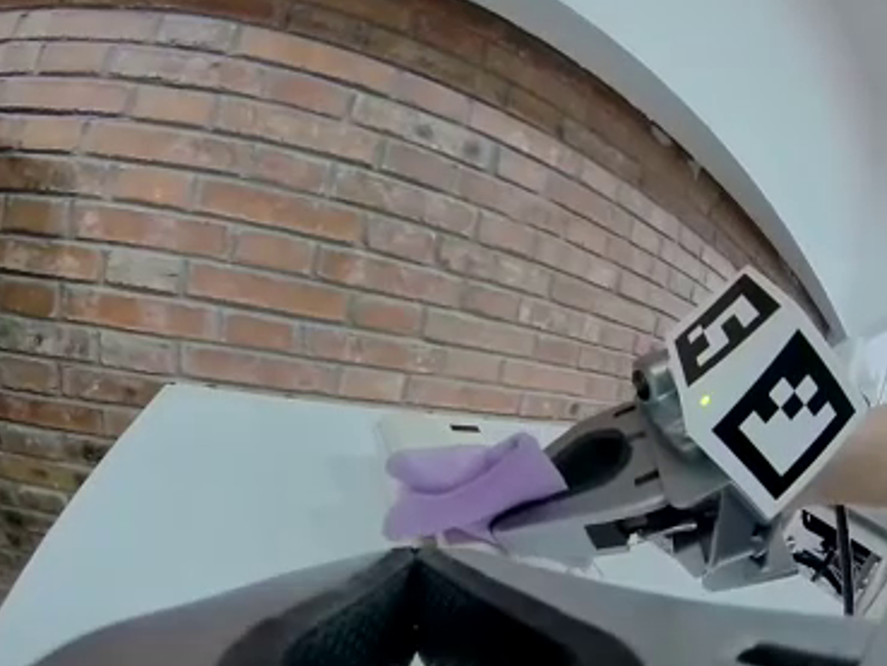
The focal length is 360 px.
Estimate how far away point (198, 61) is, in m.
0.37
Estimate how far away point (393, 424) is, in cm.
34.5
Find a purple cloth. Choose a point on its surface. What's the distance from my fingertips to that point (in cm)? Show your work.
Where the fingertips would meet: pixel (432, 540), depth ≈ 11.0 cm
Purple cloth: pixel (455, 491), depth ≈ 20.2 cm
Ahead = object depth - fingertip depth = 20.2 - 11.0 = 9.2 cm
Right of the fingertips ≈ 1.9 cm
Down from the fingertips ≈ 1.5 cm
Straight-line distance = sqrt(ahead^2 + right^2 + down^2) = sqrt(9.2^2 + 1.9^2 + 1.5^2) = 9.5 cm
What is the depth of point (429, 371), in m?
0.62
